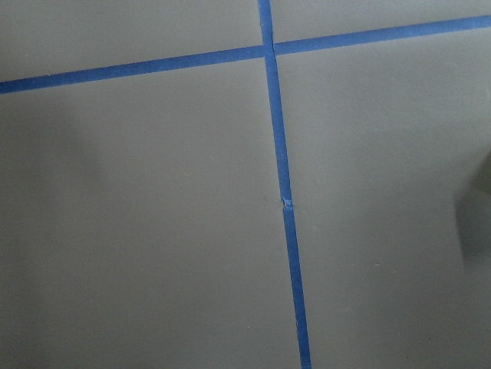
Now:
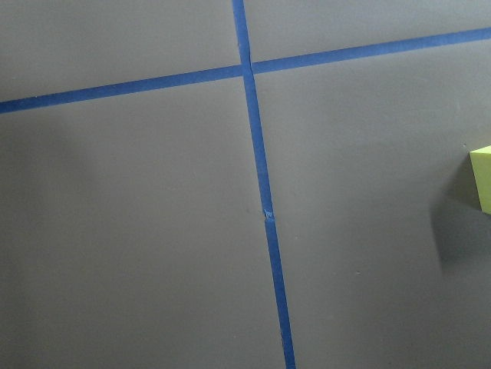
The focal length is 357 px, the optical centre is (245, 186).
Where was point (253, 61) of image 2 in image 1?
[276, 41]
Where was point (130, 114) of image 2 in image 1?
[146, 95]
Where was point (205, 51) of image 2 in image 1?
[226, 30]
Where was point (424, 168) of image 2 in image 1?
[450, 158]
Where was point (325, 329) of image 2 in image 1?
[342, 321]
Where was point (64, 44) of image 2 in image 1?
[79, 20]
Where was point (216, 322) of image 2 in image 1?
[231, 312]
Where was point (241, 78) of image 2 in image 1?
[262, 59]
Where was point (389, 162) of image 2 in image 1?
[414, 150]
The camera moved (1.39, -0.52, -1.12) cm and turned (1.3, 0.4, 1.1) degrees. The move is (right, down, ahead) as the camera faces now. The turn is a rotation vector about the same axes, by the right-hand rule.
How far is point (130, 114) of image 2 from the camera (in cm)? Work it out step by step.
Same point in image 1: (146, 95)
Lens distortion: small
Corrected for the turn = (146, 95) rotated by (-1.3, -0.4, -1.1) degrees = (142, 105)
Shift in x = 142 − 130 = 12 px
Pixels from centre = 142 − 245 = -103 px
Depth = (focal length × move right − pixels from centre × move ahead) / shift = (357 × 1.39 − (-103) × (-1.12)) / 12 = (496.23 − 115.36) / 12 = 380.87 / 12 = 31.7 cm
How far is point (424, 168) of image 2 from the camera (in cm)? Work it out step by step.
Same point in image 1: (450, 158)
Lens distortion: small
Corrected for the turn = (450, 158) rotated by (-1.3, -0.4, -1.1) degrees = (446, 162)
Shift in x = 446 − 424 = 22 px
Pixels from centre = 446 − 245 = 201 px
Depth = (focal length × move right − pixels from centre × move ahead) / shift = (357 × 1.39 − 201 × (-1.12)) / 22 = (496.23 − (-225.12)) / 22 = 721.35 / 22 = 32.8 cm
